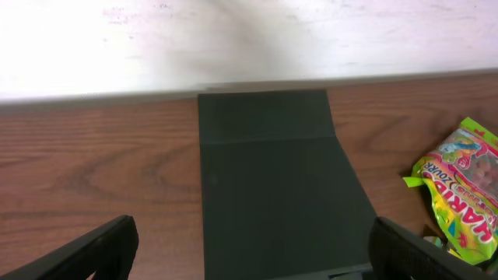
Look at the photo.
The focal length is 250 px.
The green gummy packet at pixel (459, 194): nearer than 600 mm to the end effector's fingertips?
Answer: yes
